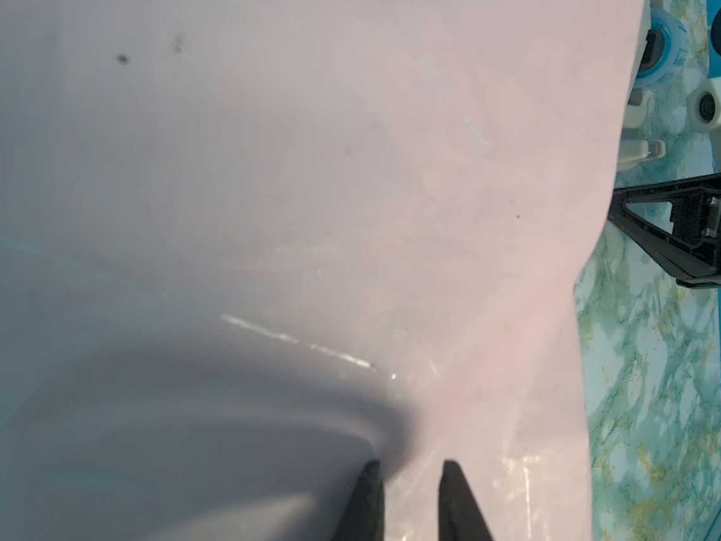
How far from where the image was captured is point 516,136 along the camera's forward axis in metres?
0.094

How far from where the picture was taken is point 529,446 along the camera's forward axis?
0.122 metres

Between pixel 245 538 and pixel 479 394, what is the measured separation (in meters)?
0.060

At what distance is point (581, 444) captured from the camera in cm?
12.8

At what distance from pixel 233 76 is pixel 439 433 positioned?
0.085 m

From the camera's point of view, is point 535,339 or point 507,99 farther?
point 535,339

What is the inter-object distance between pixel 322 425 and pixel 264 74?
6.3 cm

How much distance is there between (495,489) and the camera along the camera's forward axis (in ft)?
0.381

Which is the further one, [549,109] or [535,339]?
[535,339]

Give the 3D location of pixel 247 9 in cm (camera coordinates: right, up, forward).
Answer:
(-1.8, 3.9, 6.7)

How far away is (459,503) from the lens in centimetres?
8.0

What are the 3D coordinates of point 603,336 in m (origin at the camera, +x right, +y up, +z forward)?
(0.182, -0.045, 0.304)

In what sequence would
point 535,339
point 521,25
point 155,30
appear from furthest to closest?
point 535,339 → point 521,25 → point 155,30

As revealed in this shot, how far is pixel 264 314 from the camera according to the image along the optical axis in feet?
0.265

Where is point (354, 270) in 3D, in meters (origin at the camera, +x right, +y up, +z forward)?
(0.000, 0.000, 0.085)

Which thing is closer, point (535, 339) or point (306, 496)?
point (306, 496)

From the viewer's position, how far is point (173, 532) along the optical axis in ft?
0.285

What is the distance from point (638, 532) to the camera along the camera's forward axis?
35.0cm

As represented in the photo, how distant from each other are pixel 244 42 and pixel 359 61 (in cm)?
2.0

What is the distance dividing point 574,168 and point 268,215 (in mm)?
75

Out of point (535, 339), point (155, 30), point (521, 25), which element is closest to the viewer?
point (155, 30)

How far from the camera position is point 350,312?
0.087 meters

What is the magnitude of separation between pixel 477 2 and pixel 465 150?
2.8cm
